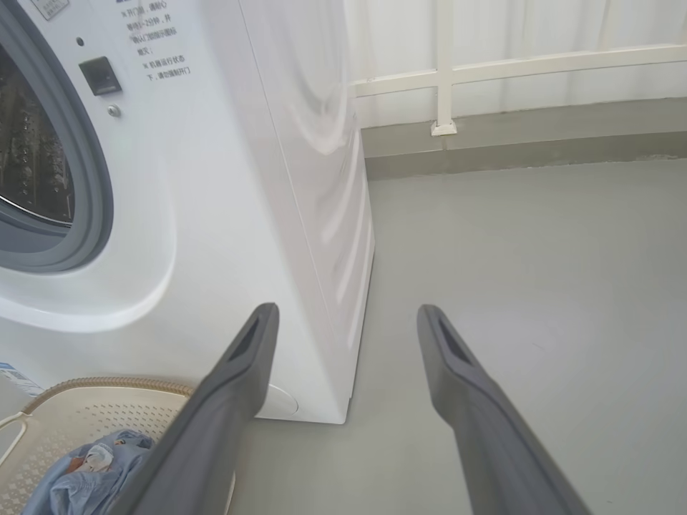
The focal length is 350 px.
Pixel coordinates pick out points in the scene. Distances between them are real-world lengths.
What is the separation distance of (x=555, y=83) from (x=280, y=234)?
120.0 centimetres

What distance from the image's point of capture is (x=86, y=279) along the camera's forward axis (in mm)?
385

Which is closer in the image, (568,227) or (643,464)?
(643,464)

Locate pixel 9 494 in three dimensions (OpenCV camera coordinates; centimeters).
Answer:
(-42.5, 30.0, 39.6)

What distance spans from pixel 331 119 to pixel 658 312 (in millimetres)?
596

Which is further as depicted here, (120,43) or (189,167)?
(189,167)

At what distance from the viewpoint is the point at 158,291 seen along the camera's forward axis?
1.166ft

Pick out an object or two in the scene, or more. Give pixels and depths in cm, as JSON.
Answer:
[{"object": "low kerb", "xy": [559, 135], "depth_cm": 95.5}]

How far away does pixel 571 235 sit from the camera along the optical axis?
0.74 m

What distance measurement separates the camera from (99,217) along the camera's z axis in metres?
0.32

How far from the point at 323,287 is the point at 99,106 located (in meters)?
0.25

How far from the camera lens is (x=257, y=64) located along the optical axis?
259 millimetres

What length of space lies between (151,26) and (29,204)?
0.41 meters

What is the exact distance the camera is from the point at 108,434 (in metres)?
0.50

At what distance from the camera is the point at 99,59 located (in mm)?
237

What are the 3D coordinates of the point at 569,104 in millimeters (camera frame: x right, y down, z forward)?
(707, -477, 1133)

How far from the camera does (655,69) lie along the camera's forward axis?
3.397ft

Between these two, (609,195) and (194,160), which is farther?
(609,195)
